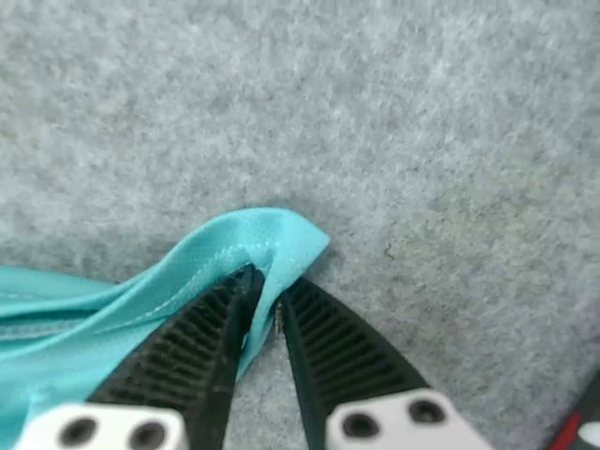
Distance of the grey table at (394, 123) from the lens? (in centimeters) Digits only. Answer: 11.2
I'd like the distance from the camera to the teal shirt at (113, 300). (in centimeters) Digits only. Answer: 11.2
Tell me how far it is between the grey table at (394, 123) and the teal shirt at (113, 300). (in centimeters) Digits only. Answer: 8.7
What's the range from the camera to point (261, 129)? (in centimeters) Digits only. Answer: 11.1
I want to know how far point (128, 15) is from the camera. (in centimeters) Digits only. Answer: 10.3
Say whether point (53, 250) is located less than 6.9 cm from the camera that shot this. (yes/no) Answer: No
